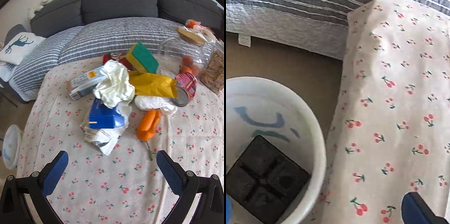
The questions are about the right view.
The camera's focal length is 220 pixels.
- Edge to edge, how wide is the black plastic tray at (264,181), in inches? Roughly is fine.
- approx. 4 inches
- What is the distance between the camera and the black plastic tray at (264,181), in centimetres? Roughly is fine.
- approx. 31 centimetres
